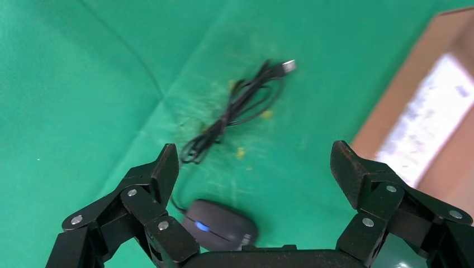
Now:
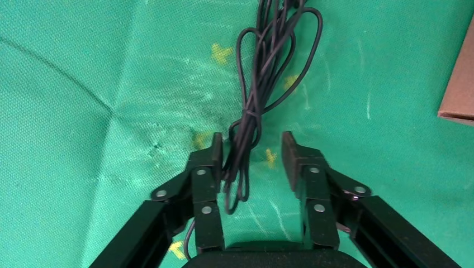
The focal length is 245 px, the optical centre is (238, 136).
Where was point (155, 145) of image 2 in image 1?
[180, 124]
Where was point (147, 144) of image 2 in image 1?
[176, 122]
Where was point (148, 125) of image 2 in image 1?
[180, 112]
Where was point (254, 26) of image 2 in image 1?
[254, 78]
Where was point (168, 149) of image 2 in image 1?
[186, 129]
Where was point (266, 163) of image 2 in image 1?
[236, 155]
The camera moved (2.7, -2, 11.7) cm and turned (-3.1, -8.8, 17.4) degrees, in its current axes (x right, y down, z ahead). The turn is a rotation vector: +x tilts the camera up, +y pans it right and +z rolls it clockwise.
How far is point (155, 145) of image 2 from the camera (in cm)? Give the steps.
Match in image 1: (180, 124)
Lens distortion: small
With the camera's turn undone = (180, 124) rotated by (3.1, 8.8, -17.4) degrees = (215, 123)
Parallax in x = 215 − 155 = 60 px
Pixels from centre = 215 − 238 = -23 px
Depth = (focal length × move right − pixels from centre × move ahead) ÷ parallax = (245 × 2.7 − (-23) × 11.7) ÷ 60 = (661.5 − (-269.1)) ÷ 60 = 930.6 ÷ 60 = 15.5 cm
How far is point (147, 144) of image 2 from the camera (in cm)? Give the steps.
Match in image 1: (176, 122)
Lens distortion: small
With the camera's turn undone = (176, 122) rotated by (3.1, 8.8, -17.4) degrees = (211, 123)
Parallax in x = 211 − 147 = 64 px
Pixels from centre = 211 − 238 = -27 px
Depth = (focal length × move right − pixels from centre × move ahead) ÷ parallax = (245 × 2.7 − (-27) × 11.7) ÷ 64 = (661.5 − (-315.9)) ÷ 64 = 977.4 ÷ 64 = 15.3 cm
